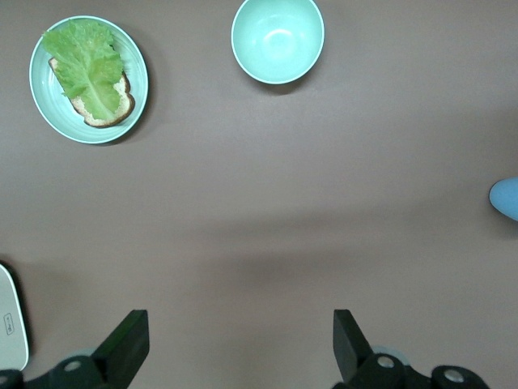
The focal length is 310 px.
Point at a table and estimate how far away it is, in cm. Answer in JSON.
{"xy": [240, 325], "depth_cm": 57.7}
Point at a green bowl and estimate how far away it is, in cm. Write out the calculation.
Location: (278, 39)
Endpoints: (231, 42), (323, 42)
Size in the image = 323 - 231 = 92 px
True size: about 13.3 cm
Distance from the camera = focal length * true size / size in the image = 310 * 13.3 / 92 = 44.8 cm
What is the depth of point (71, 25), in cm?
48.7
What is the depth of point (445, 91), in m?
0.492
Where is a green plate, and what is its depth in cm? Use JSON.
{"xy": [137, 73], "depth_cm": 51.4}
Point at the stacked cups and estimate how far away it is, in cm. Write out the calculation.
Location: (506, 198)
Endpoints: (503, 179), (503, 214)
Size in the image = 214 - 179 = 35 px
True size: about 5.5 cm
Distance from the camera = focal length * true size / size in the image = 310 * 5.5 / 35 = 48.7 cm
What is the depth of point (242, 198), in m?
0.541
